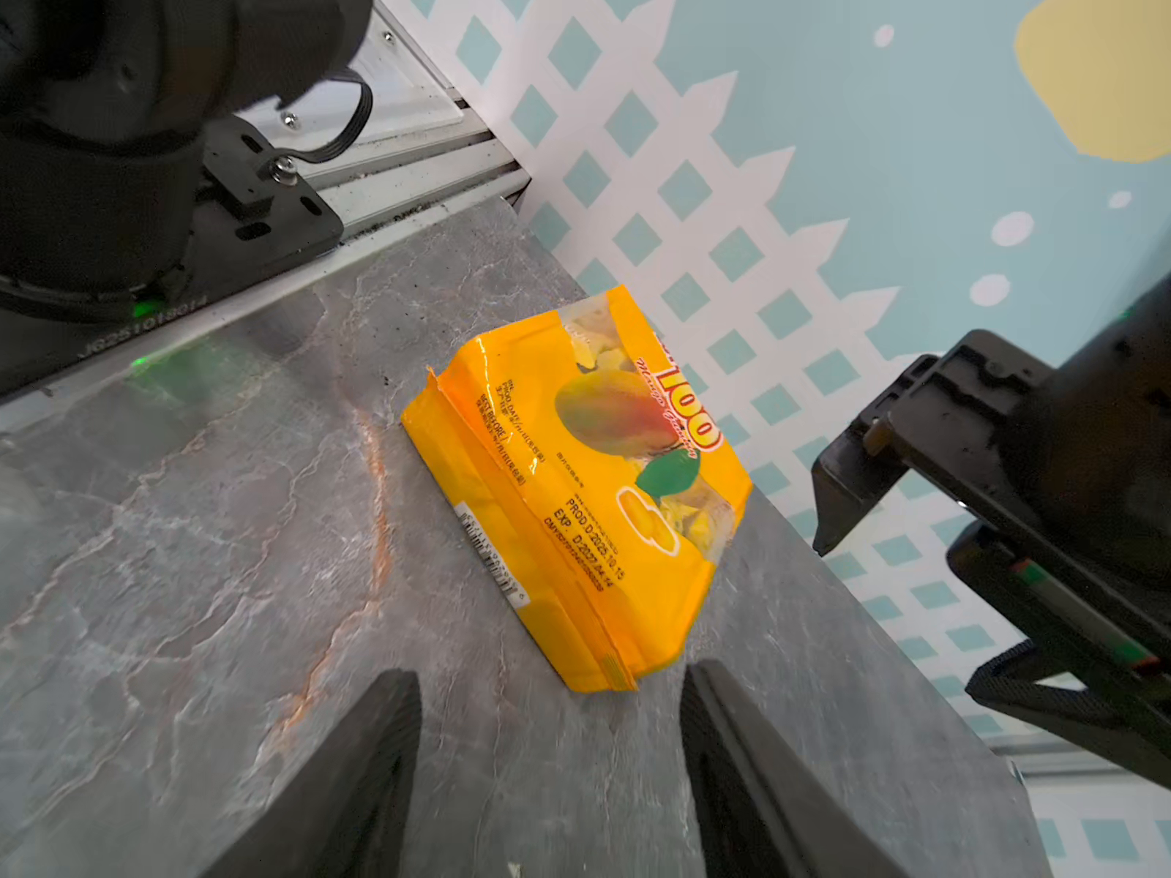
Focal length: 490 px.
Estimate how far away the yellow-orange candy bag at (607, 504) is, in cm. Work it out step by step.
Actual span: about 13.3 cm
Endpoints: (491, 331), (691, 630)
Apparent span = sqrt((691 - 491)^2 + (630 - 331)^2) = 360 px
Distance from the camera = focal length * actual span / apparent span = 490 * 13.3 / 360 = 18.1 cm
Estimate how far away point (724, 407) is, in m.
0.459
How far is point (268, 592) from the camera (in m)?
0.160
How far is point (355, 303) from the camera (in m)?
0.239
